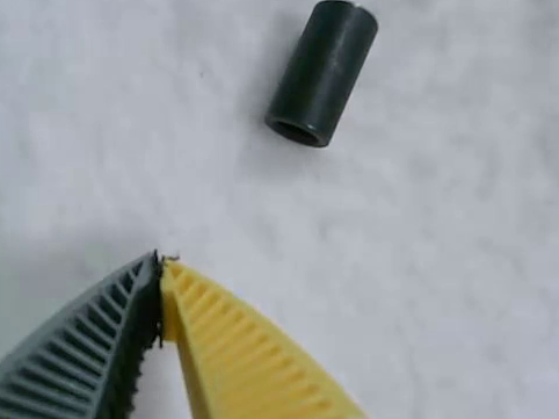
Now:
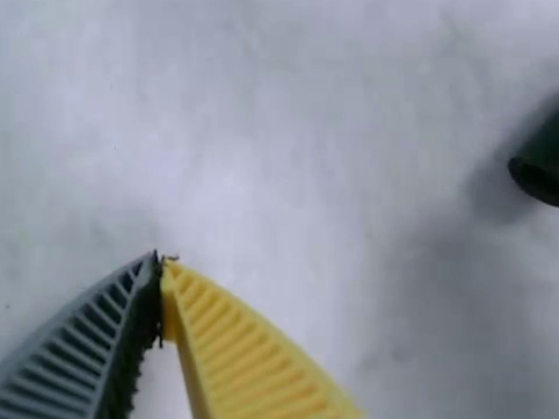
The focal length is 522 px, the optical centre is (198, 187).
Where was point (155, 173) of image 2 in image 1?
out of view
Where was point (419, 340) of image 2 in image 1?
hidden
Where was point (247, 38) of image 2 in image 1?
[10, 99]
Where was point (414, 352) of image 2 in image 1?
hidden
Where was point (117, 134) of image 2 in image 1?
out of view
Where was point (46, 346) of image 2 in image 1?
on the gripper
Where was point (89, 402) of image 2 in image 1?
on the gripper
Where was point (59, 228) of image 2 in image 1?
out of view
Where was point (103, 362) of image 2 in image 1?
on the gripper
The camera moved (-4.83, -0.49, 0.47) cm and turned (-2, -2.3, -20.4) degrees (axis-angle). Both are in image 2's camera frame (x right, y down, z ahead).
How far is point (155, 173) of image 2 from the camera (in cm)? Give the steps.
Match in image 1: out of view, so can't triangulate
Depth by eye ≈ 14.3 cm
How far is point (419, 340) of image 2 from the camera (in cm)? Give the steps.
Match in image 1: hidden, so can't triangulate
Depth by eye ≈ 13.2 cm
